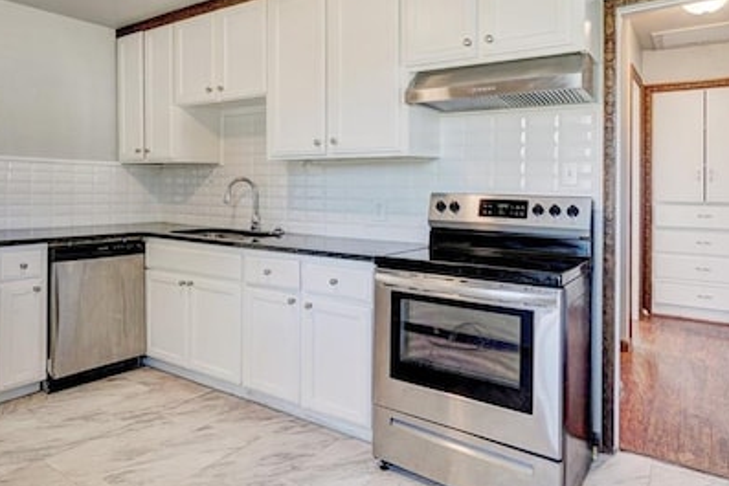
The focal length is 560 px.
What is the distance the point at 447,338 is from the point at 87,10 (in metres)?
3.19

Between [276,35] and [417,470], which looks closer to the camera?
[417,470]

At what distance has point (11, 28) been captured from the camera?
3340 millimetres

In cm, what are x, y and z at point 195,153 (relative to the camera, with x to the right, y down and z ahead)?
(-120, -63, 382)

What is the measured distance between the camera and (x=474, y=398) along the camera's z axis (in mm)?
2259

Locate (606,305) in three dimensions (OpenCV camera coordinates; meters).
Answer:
(1.05, 0.26, 2.68)

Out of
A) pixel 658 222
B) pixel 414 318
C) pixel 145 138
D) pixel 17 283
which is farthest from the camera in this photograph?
pixel 658 222

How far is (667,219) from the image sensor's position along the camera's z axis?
5600mm

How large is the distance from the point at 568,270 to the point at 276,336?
57.9 inches

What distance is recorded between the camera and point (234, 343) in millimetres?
3115

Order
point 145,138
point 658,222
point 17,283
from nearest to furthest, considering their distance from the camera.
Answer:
point 17,283 → point 145,138 → point 658,222

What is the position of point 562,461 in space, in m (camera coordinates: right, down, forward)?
(0.67, 0.74, 2.14)

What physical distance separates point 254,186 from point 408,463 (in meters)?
2.07

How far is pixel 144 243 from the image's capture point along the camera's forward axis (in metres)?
3.49

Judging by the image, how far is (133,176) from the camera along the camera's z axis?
4.21 m

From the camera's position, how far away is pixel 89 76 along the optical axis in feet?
12.7

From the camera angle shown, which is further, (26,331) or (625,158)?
(625,158)

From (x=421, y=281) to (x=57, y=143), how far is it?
2.87 metres

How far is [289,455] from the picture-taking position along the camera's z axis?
258 cm

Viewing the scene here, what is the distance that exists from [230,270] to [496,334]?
1.52 metres

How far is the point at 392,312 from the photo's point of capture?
2424 millimetres

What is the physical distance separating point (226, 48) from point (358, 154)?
122 cm

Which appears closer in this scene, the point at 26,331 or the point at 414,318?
the point at 414,318
